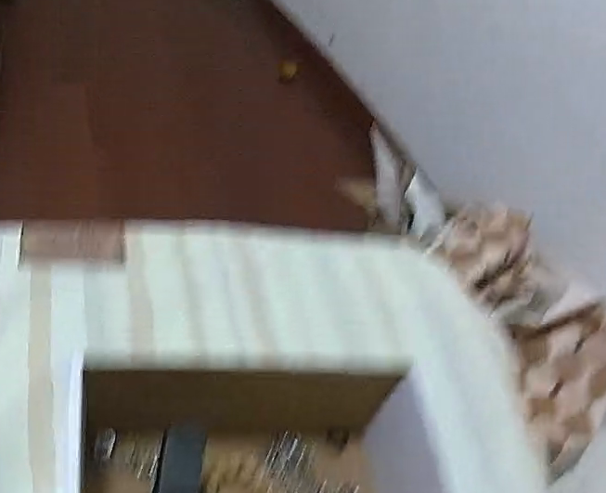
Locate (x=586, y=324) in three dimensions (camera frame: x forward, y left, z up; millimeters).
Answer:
(801, -443, -92)

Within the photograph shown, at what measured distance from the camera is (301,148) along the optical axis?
4.855 ft

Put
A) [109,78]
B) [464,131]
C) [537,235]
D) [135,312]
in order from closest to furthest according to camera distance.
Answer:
[135,312]
[537,235]
[464,131]
[109,78]

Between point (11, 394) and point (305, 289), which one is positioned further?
point (305, 289)

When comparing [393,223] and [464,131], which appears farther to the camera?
[464,131]

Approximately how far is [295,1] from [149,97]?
32.21 inches

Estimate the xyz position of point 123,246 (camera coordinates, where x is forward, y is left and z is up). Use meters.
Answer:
(0.400, 0.129, 0.002)

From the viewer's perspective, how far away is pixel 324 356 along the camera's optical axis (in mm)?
384

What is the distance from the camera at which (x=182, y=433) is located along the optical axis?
0.818ft

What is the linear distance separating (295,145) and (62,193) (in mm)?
625

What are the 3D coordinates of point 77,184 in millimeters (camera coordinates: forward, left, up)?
(1134, 464, 146)

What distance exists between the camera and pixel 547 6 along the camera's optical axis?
975 mm

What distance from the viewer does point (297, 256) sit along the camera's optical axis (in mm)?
447

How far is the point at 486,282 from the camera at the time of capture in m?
0.803

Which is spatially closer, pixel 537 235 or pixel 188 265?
pixel 188 265

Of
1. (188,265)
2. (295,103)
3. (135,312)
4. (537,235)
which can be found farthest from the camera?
(295,103)

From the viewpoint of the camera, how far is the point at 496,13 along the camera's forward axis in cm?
110.9

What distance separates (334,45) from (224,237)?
147.5 cm

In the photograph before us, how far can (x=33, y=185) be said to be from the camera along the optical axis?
3.599ft

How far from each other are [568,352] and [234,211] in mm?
724

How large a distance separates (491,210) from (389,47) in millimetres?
718

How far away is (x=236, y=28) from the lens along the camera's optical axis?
6.576ft

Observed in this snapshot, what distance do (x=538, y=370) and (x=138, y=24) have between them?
167.4 cm
